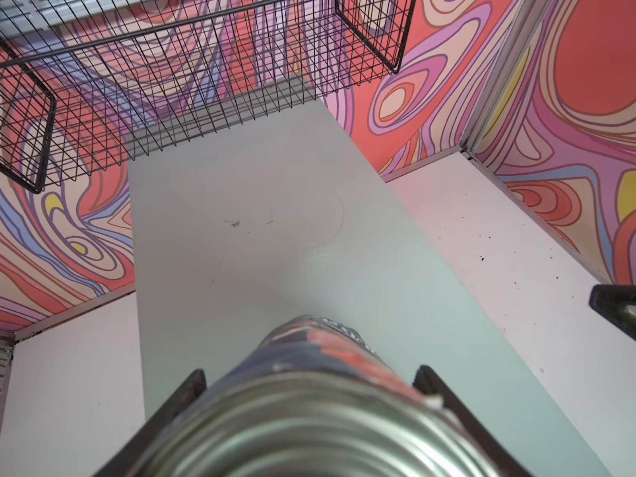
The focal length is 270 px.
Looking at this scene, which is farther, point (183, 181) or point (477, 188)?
point (477, 188)

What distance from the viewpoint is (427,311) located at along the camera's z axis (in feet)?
0.576

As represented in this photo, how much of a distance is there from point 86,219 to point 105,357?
10.19 inches

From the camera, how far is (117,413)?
0.463 metres

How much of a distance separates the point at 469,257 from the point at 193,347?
569 mm

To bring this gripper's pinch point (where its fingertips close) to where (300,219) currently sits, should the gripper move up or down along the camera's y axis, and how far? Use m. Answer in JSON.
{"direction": "up", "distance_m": 0.064}

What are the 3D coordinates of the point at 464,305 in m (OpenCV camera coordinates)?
(0.093, 0.040, 0.176)

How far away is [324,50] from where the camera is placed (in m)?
0.424

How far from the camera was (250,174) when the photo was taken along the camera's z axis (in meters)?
0.241

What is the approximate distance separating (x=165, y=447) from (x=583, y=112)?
0.743 m

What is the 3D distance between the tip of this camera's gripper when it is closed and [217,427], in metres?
0.033

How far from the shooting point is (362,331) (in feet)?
0.563

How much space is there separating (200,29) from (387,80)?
34.5 centimetres

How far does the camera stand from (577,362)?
1.547 feet

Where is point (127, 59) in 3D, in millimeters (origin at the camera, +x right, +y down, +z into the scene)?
(-246, -215, 329)

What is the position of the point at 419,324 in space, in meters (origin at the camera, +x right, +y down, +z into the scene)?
(0.064, 0.050, 0.172)

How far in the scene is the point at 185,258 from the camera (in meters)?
0.201

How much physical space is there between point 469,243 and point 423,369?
0.536m

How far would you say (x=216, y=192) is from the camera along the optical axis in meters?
0.233

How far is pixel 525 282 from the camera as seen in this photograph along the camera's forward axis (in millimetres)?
544

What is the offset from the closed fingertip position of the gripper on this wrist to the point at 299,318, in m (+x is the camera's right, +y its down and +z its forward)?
(-0.008, -0.001, 0.081)

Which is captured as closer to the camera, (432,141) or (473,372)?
(473,372)

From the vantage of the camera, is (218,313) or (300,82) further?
(300,82)

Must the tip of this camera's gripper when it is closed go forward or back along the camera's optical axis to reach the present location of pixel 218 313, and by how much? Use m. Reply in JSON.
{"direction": "forward", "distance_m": 0.086}

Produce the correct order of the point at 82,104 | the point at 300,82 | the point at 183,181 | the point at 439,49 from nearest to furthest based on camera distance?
the point at 183,181 < the point at 300,82 < the point at 82,104 < the point at 439,49

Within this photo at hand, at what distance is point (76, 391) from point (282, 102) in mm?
611

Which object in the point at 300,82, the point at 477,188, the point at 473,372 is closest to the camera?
the point at 473,372
